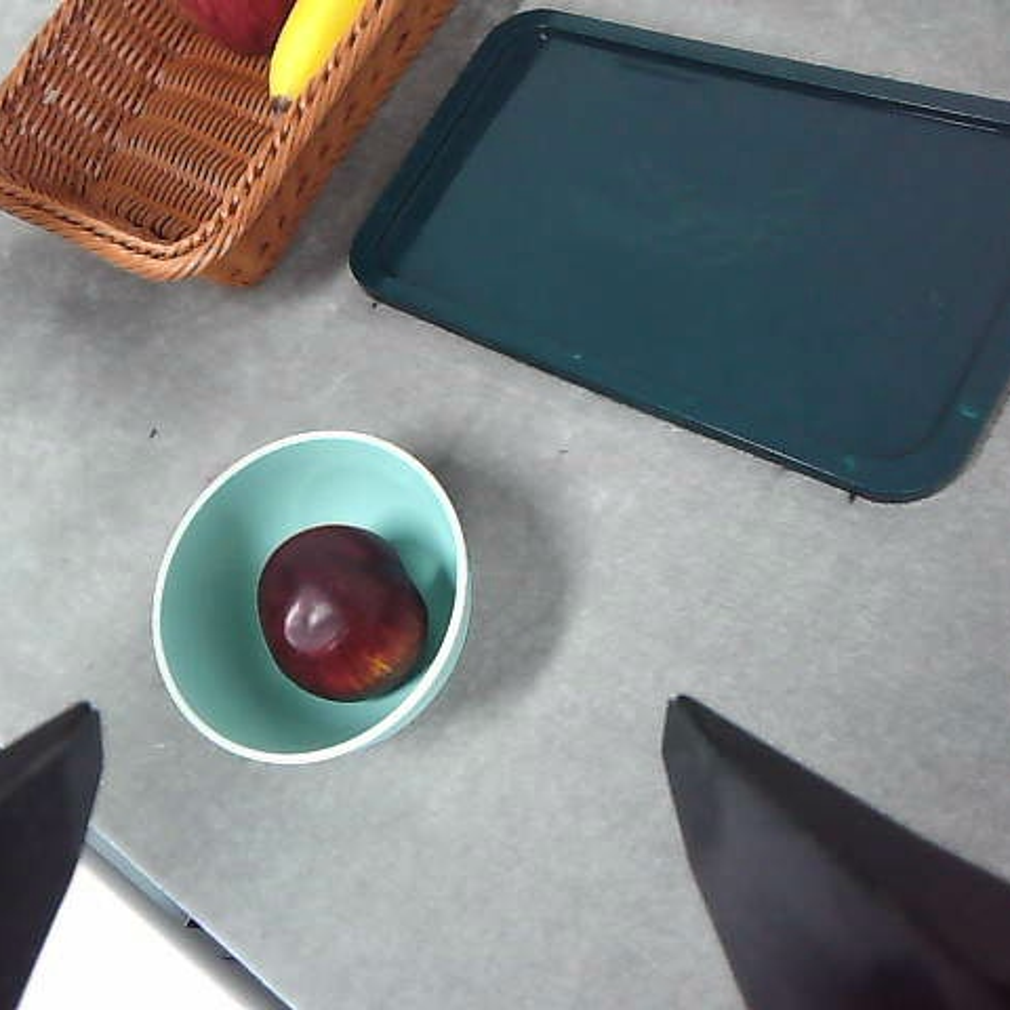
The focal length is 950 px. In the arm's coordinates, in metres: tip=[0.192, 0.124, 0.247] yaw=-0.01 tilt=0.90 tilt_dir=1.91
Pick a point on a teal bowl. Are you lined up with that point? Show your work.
Teal bowl: pixel (200, 634)
Going straight down, the gripper lands at: (646, 880)
Gap right in the picture ≈ -0.147 m
Gap up in the picture ≈ 0.084 m
Picture right, in the arm's axes = (cos(yaw), sin(yaw)) = (cos(-0.01), sin(-0.01)) = (1.000, -0.010)
Picture up, in the arm's axes = (-sin(yaw), cos(yaw)) = (0.010, 1.000)
Move = gap right · picture right + gap up · picture up = -0.147 · (1.000, -0.010) + 0.084 · (0.010, 1.000) = (-0.146, 0.085) m
Goal = tip + move = (0.192, 0.124) + (-0.146, 0.085) = (0.046, 0.209) m
Distance to move = √((-0.146)² + 0.085²) = 0.169 m
Lined up (within 0.02 m)? 0.169 ≥ 0.02, so no
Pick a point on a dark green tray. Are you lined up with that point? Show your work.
Dark green tray: pixel (703, 234)
Going straight down, the gripper lands at: (646, 880)
Gap right in the picture ≈ 0.052 m
Gap up in the picture ≈ 0.241 m
Picture right, in the arm's axes = (cos(yaw), sin(yaw)) = (cos(-0.01), sin(-0.01)) = (1.000, -0.010)
Picture up, in the arm's axes = (-sin(yaw), cos(yaw)) = (0.010, 1.000)
Move = gap right · picture right + gap up · picture up = 0.052 · (1.000, -0.010) + 0.241 · (0.010, 1.000) = (0.054, 0.240) m
Goal = tip + move = (0.192, 0.124) + (0.054, 0.240) = (0.246, 0.364) m
Distance to move = √(0.054² + 0.240²) = 0.246 m
Lined up (within 0.02 m)? 0.246 ≥ 0.02, so no
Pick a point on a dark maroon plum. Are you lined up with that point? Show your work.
Dark maroon plum: pixel (341, 611)
Going straight down, the gripper lands at: (646, 880)
Gap right in the picture ≈ -0.084 m
Gap up in the picture ≈ 0.081 m
Picture right, in the arm's axes = (cos(yaw), sin(yaw)) = (cos(-0.01), sin(-0.01)) = (1.000, -0.010)
Picture up, in the arm's axes = (-sin(yaw), cos(yaw)) = (0.010, 1.000)
Move = gap right · picture right + gap up · picture up = -0.084 · (1.000, -0.010) + 0.081 · (0.010, 1.000) = (-0.083, 0.082) m
Goal = tip + move = (0.192, 0.124) + (-0.083, 0.082) = (0.109, 0.206) m
Distance to move = √((-0.083)² + 0.082²) = 0.117 m
Lined up (within 0.02 m)? 0.117 ≥ 0.02, so no
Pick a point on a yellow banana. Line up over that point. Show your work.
Yellow banana: pixel (314, 43)
Going straight down, the gripper lands at: (646, 880)
Gap right in the picture ≈ -0.099 m
Gap up in the picture ≈ 0.351 m
Picture right, in the arm's axes = (cos(yaw), sin(yaw)) = (cos(-0.01), sin(-0.01)) = (1.000, -0.010)
Picture up, in the arm's axes = (-sin(yaw), cos(yaw)) = (0.010, 1.000)
Move = gap right · picture right + gap up · picture up = -0.099 · (1.000, -0.010) + 0.351 · (0.010, 1.000) = (-0.095, 0.352) m
Goal = tip + move = (0.192, 0.124) + (-0.095, 0.352) = (0.097, 0.476) m
Distance to move = √((-0.095)² + 0.352²) = 0.365 m
Lined up before moving (within 0.02 m)? 0.365 ≥ 0.02, so no
